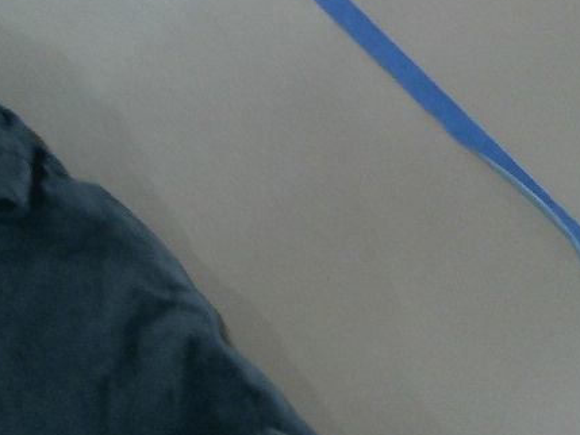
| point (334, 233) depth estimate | 0.245 m. |
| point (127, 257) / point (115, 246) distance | 0.006 m. |
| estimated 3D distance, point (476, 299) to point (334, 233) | 0.059 m. |
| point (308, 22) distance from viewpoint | 0.242 m. |
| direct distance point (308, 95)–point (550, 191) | 0.099 m. |
